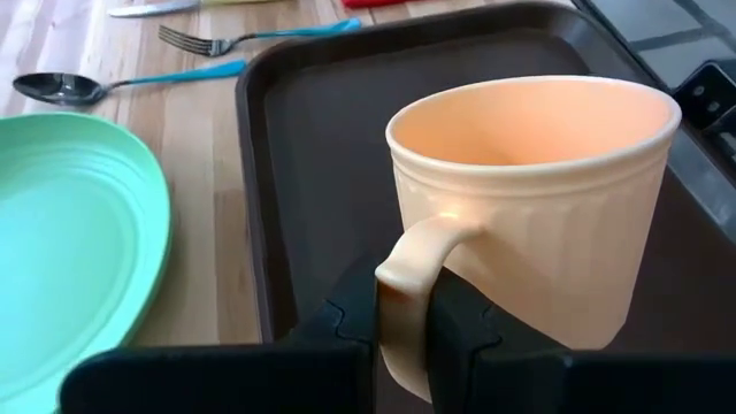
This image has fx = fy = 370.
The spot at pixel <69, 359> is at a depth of 23.6 centimetres.
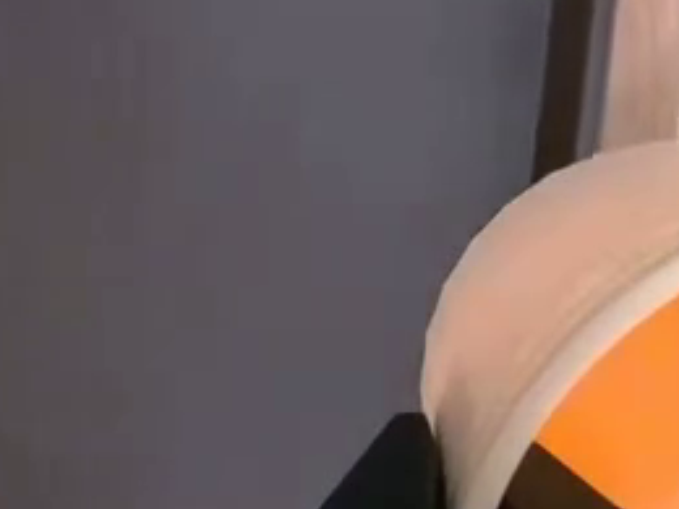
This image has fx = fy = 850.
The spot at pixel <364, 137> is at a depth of 33.4 centimetres.
